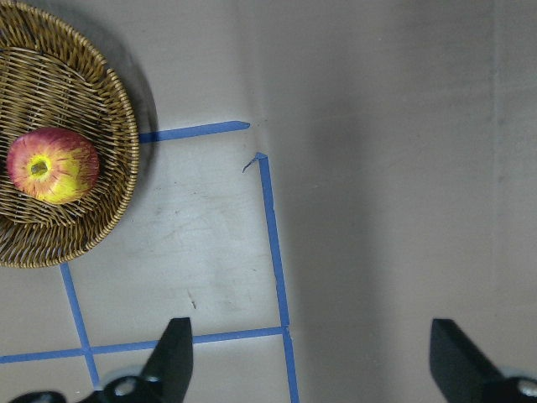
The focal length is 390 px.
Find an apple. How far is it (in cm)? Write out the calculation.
Location: (53, 163)
Edge pixels: (52, 128), (52, 203)
Span in pixels = 203 − 128 = 75 px
Real span ≈ 7.0 cm
Depth = focal length × real span ÷ span in pixels = 390 × 7.0 ÷ 75 = 36.4 cm
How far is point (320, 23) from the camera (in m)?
0.372
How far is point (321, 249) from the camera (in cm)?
42.2
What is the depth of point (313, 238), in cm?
41.9
